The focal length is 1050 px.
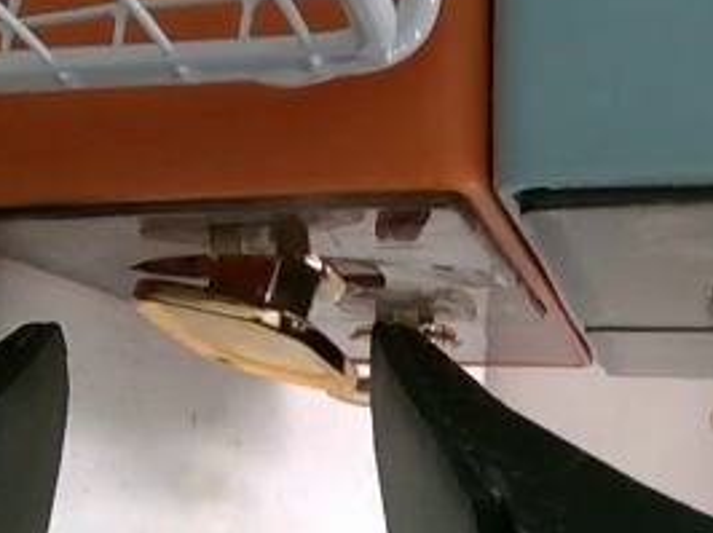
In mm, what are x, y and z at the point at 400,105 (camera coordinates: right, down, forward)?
(4, -16, 105)

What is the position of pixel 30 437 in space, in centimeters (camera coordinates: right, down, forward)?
(-4.0, 2.1, 12.7)

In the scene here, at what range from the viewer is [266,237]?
12.7cm

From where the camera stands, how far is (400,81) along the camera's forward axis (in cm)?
10.5

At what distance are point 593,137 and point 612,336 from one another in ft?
0.299

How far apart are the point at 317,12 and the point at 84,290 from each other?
0.092 m

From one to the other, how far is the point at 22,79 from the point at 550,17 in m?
0.053

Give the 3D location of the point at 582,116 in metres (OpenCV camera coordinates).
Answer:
(0.021, -0.014, 0.101)

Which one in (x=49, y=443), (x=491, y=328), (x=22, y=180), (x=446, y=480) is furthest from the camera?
(x=491, y=328)

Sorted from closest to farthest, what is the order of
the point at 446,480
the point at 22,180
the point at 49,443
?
1. the point at 446,480
2. the point at 22,180
3. the point at 49,443

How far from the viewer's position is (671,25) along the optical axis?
0.100 metres

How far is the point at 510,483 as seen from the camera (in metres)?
0.089

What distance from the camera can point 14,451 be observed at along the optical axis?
0.391ft

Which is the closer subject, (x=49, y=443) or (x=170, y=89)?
(x=170, y=89)

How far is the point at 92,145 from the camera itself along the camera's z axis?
114 millimetres

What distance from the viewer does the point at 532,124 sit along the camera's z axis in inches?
4.03

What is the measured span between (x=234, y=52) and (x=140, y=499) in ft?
0.400

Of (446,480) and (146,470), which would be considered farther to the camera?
(146,470)

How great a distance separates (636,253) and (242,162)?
0.154ft

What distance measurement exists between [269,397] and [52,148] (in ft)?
0.511

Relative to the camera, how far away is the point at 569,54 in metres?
0.102

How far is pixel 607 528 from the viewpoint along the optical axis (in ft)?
0.254
